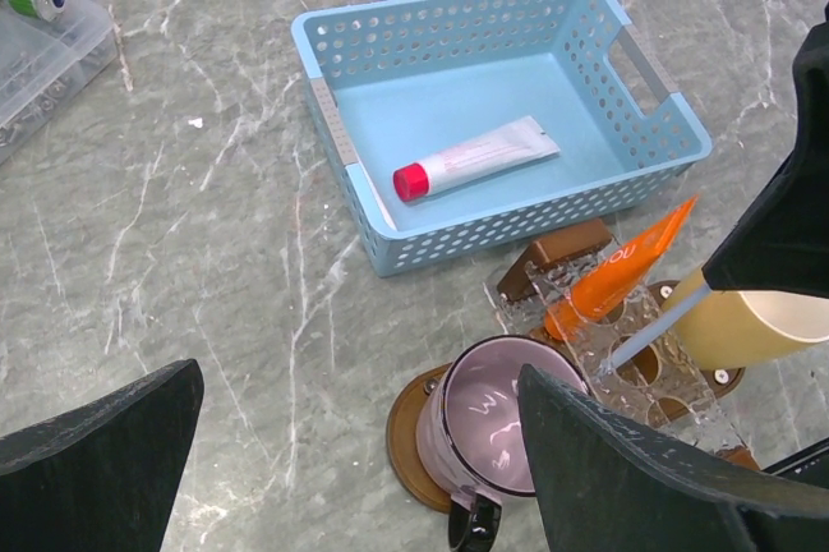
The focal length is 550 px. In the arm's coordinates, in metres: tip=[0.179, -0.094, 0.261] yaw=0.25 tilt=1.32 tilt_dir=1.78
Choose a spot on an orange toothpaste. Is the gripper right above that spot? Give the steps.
Orange toothpaste: pixel (606, 286)
Spot straight below the gripper: (308, 485)
Gap right in the image ≈ 0.166 m
Gap up in the image ≈ 0.106 m
Image right, in the arm's axes = (cos(yaw), sin(yaw)) = (cos(0.25), sin(0.25)) = (0.969, 0.247)
Image up, in the arm's axes = (-sin(yaw), cos(yaw)) = (-0.247, 0.969)
Move = gap right * image right + gap up * image up = 0.166 * (0.969, 0.247) + 0.106 * (-0.247, 0.969) = (0.135, 0.144) m
Goal = tip + move = (0.179, -0.094) + (0.135, 0.144) = (0.314, 0.050) m
Distance to move = sqrt(0.135^2 + 0.144^2) = 0.197 m
Lined up (within 0.02 m)? 0.197 >= 0.02, so no
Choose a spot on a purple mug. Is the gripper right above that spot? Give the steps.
Purple mug: pixel (474, 479)
Spot straight below the gripper: (308, 485)
Gap right in the image ≈ 0.079 m
Gap up in the image ≈ -0.008 m
Image right, in the arm's axes = (cos(yaw), sin(yaw)) = (cos(0.25), sin(0.25)) = (0.969, 0.247)
Image up, in the arm's axes = (-sin(yaw), cos(yaw)) = (-0.247, 0.969)
Move = gap right * image right + gap up * image up = 0.079 * (0.969, 0.247) + (-0.008) * (-0.247, 0.969) = (0.079, 0.012) m
Goal = tip + move = (0.179, -0.094) + (0.079, 0.012) = (0.258, -0.082) m
Distance to move = sqrt(0.079^2 + 0.012^2) = 0.080 m
Lined up (within 0.02 m)? 0.080 >= 0.02, so no
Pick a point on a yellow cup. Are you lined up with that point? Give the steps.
Yellow cup: pixel (745, 329)
Spot straight below the gripper: (308, 485)
Gap right in the image ≈ 0.258 m
Gap up in the image ≈ 0.087 m
Image right, in the arm's axes = (cos(yaw), sin(yaw)) = (cos(0.25), sin(0.25)) = (0.969, 0.247)
Image up, in the arm's axes = (-sin(yaw), cos(yaw)) = (-0.247, 0.969)
Move = gap right * image right + gap up * image up = 0.258 * (0.969, 0.247) + 0.087 * (-0.247, 0.969) = (0.229, 0.148) m
Goal = tip + move = (0.179, -0.094) + (0.229, 0.148) = (0.408, 0.054) m
Distance to move = sqrt(0.229^2 + 0.148^2) = 0.273 m
Lined up (within 0.02 m)? 0.273 >= 0.02, so no
